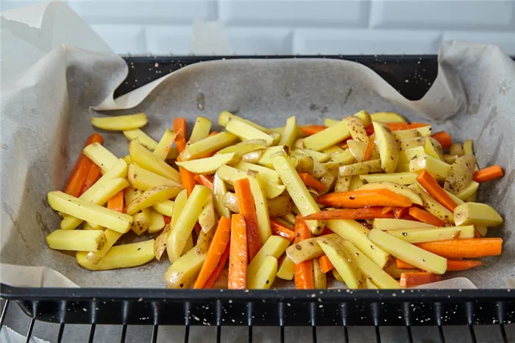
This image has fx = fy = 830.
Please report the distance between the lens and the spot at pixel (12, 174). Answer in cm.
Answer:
59.6
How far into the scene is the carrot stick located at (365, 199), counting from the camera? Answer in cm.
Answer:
60.6
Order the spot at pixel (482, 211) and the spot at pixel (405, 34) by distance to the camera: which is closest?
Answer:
spot at pixel (482, 211)
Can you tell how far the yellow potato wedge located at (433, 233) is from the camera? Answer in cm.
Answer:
58.6
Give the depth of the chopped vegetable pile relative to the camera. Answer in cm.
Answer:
61.1
